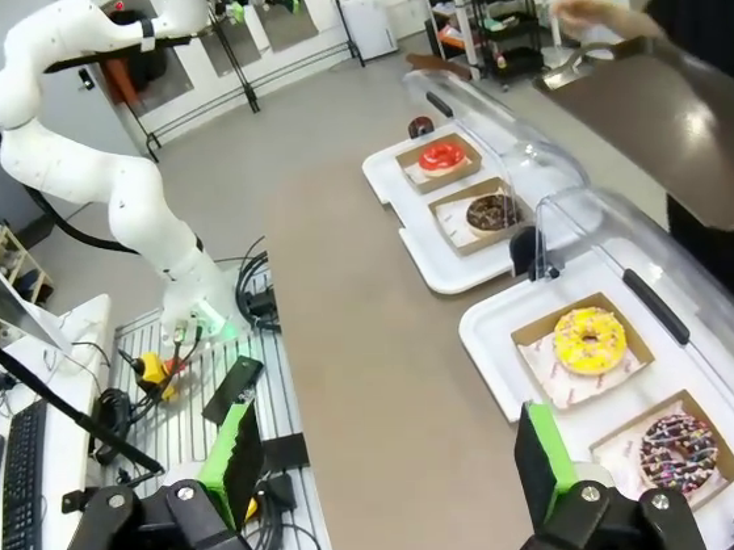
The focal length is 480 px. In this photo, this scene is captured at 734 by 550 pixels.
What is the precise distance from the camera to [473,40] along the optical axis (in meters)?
2.934

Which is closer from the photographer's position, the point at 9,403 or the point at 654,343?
the point at 654,343

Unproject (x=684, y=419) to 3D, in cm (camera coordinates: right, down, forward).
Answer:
(34.7, 15.6, 42.2)

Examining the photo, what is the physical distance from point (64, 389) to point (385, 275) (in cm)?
82.3

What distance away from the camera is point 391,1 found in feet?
12.830

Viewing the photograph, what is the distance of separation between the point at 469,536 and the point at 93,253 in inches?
137.70

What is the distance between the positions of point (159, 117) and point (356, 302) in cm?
408.5

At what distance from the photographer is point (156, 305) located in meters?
2.411

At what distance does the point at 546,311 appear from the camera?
61.9 cm

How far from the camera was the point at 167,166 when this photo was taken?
3743 mm

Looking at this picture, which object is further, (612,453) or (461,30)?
(461,30)

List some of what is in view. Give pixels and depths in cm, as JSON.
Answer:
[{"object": "yellow donut", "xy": [587, 339], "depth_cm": 56.3}]

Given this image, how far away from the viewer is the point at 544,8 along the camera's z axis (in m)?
2.796

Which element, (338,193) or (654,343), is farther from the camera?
(338,193)

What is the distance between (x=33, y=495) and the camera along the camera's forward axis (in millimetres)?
734

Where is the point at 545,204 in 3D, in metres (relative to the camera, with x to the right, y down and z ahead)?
(0.209, -0.083, 0.529)

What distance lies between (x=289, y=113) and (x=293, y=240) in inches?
117.30

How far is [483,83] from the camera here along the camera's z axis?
307.1 cm
